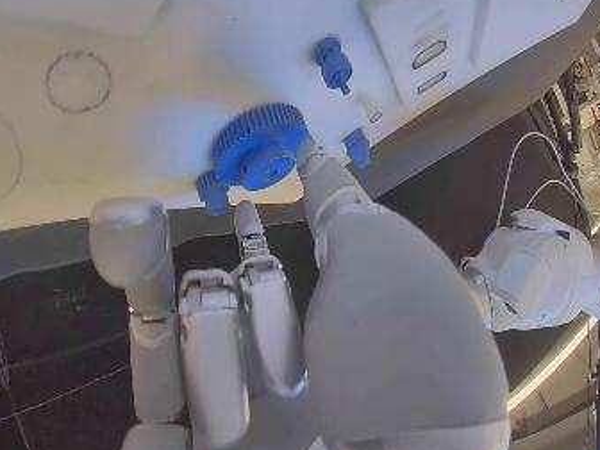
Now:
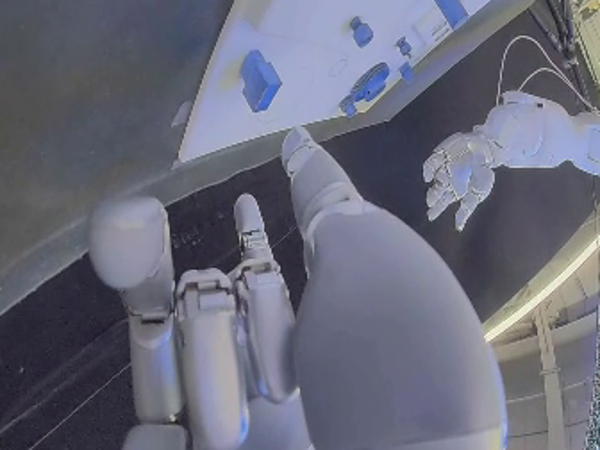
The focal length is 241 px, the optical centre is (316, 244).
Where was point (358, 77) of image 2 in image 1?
[215, 131]
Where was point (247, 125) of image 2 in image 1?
out of view
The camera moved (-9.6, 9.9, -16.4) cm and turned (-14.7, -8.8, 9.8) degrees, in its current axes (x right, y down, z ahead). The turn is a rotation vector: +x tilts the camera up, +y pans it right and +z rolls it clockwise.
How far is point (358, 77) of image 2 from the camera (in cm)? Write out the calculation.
Match in image 1: (215, 131)
Lens distortion: too large to triangulate
Estimated depth ≈ 26.9 cm
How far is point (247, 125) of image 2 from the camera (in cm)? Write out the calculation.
Match in image 1: out of view, so can't triangulate
Estimated depth ≈ 20.7 cm
